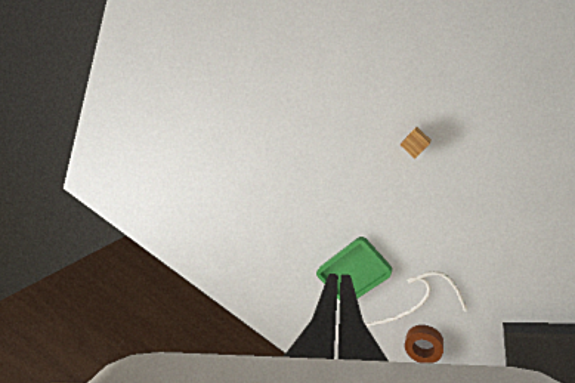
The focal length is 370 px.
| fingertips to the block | 29 cm |
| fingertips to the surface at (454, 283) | 37 cm |
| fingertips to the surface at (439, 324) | 41 cm |
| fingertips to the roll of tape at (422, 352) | 44 cm |
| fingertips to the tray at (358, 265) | 37 cm |
